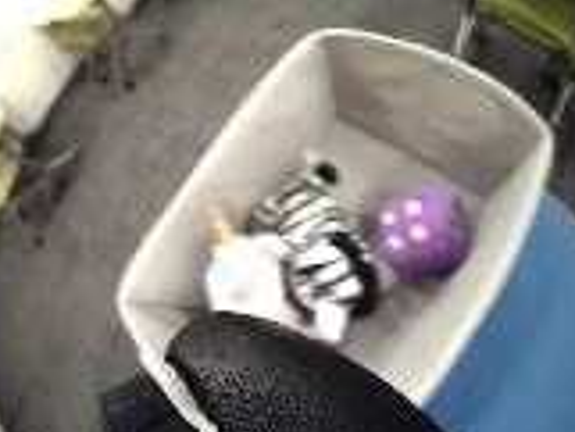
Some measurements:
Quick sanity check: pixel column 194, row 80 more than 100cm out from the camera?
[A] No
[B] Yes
B
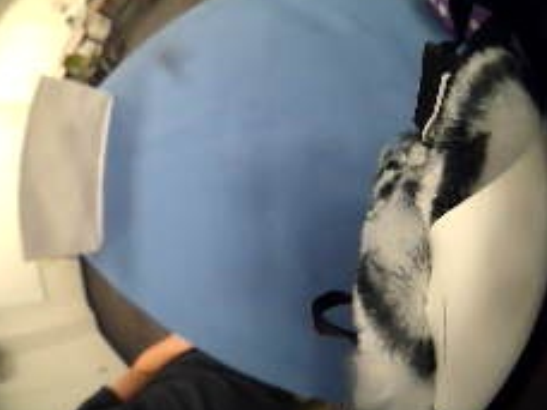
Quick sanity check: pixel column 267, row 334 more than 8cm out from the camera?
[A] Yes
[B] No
A
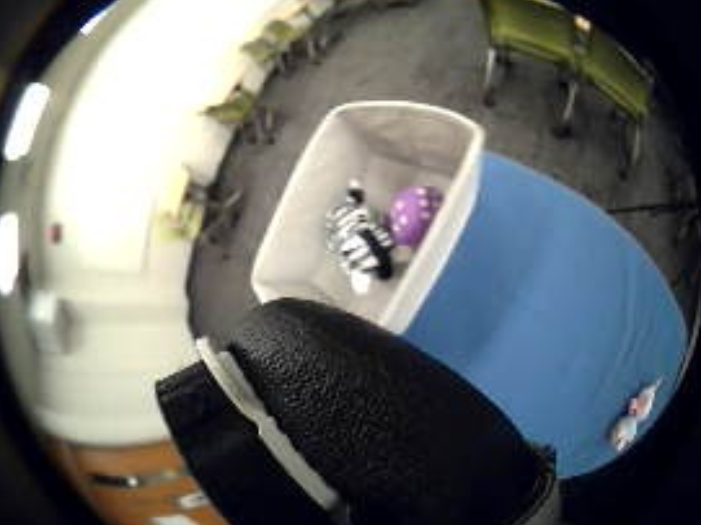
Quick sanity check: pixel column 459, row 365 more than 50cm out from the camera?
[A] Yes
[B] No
B
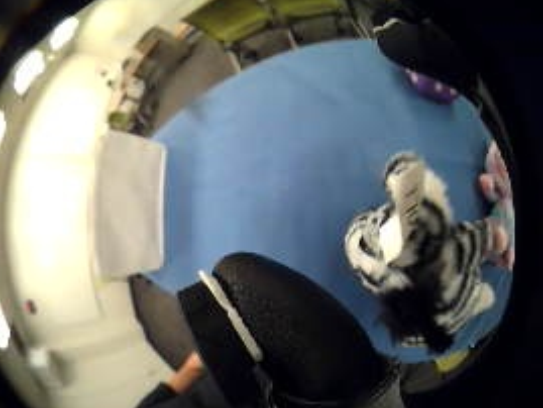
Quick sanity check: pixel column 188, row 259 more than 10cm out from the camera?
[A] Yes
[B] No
A
